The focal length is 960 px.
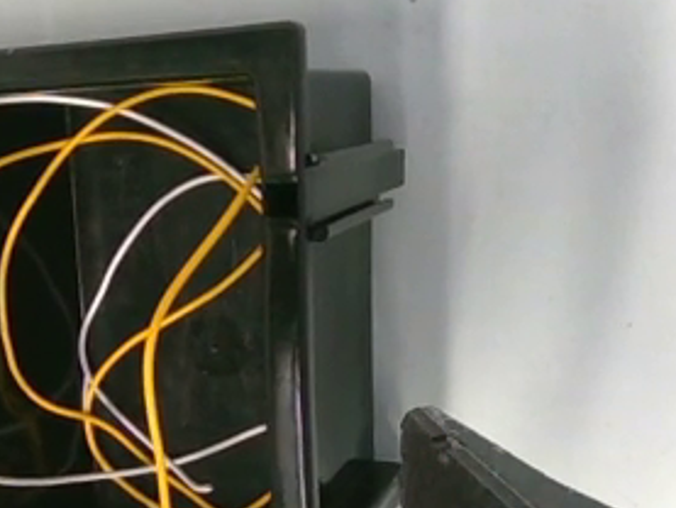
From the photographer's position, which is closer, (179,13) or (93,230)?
(179,13)

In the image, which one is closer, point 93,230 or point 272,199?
point 272,199

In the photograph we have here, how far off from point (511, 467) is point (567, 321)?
0.150m

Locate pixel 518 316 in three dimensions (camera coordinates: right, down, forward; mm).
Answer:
(47, 17, 265)

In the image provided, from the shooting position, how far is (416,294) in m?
0.273

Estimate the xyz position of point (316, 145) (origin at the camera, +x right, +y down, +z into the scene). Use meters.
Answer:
(-0.006, -0.025, 0.225)

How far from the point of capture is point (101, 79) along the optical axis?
0.211 m

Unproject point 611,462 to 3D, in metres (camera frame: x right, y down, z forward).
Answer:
(0.071, 0.055, 0.263)

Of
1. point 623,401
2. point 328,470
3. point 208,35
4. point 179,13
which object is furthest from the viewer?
point 179,13

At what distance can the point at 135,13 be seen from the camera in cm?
28.7

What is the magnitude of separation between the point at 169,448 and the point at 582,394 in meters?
0.129

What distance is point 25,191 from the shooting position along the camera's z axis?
279 mm

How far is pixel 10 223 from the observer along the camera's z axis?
0.907ft

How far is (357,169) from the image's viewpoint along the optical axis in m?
0.230

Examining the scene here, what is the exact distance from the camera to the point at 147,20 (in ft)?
0.938

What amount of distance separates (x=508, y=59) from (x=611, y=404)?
9.3 cm

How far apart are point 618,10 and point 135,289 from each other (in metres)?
0.159

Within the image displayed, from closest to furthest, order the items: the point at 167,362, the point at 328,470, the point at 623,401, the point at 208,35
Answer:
the point at 208,35
the point at 328,470
the point at 623,401
the point at 167,362

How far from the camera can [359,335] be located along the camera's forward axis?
0.264m

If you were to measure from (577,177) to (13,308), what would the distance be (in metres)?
0.165

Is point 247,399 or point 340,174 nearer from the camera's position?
point 340,174

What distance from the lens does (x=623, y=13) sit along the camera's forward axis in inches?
9.61

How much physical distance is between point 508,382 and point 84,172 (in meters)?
0.145
